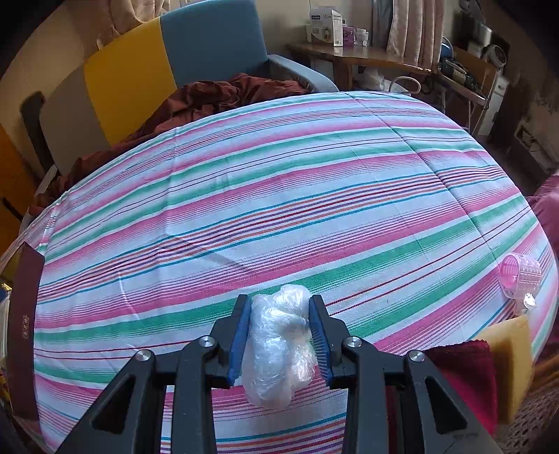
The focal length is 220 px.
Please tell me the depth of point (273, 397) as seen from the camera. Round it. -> 0.09 metres
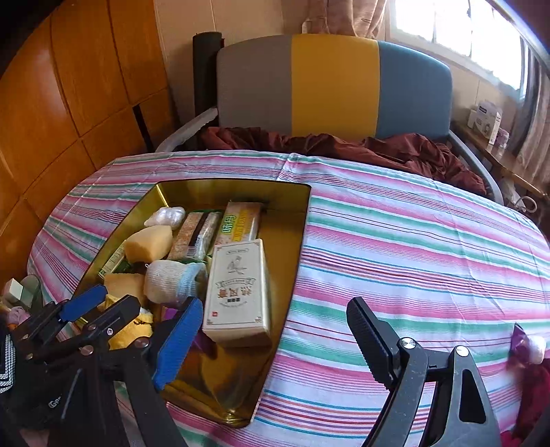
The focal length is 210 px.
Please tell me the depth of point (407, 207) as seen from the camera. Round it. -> 0.32 metres
